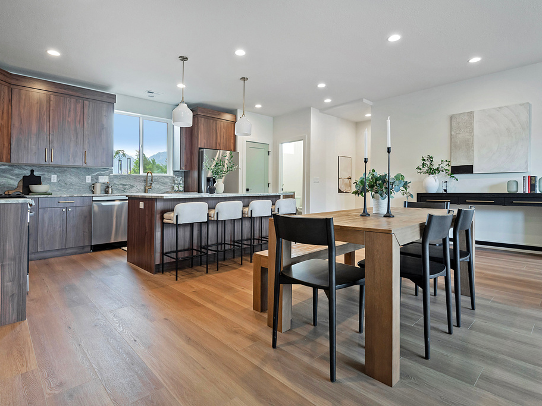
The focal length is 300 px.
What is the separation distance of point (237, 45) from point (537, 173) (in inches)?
178

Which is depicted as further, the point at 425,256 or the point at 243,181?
the point at 243,181

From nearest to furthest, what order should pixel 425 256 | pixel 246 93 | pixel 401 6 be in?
pixel 425 256 < pixel 401 6 < pixel 246 93

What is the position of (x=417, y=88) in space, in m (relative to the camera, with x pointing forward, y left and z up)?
(5.29, -2.60, 2.03)

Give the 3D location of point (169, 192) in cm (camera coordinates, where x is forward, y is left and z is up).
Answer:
(597, 206, 22)

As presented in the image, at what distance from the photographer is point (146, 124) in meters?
5.74

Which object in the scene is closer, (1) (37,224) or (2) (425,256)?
(2) (425,256)

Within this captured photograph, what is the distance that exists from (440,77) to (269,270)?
14.9ft

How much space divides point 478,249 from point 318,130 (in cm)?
379

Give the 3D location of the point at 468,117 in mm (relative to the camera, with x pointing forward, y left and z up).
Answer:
(4807, -3173, 1378)

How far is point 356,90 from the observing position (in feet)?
17.5

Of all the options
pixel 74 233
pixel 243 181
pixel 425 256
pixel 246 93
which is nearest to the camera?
pixel 425 256

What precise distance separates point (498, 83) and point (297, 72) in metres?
3.08

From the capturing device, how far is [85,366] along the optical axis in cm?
154

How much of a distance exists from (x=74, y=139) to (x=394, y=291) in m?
5.05

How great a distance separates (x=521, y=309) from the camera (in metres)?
2.33

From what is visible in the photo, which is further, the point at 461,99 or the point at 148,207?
the point at 461,99

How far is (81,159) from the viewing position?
4650 mm

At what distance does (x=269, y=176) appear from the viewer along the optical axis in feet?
23.7

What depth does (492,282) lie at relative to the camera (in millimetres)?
3017

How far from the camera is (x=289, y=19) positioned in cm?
306

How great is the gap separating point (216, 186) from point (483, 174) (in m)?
4.18

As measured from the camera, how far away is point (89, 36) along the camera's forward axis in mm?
3338
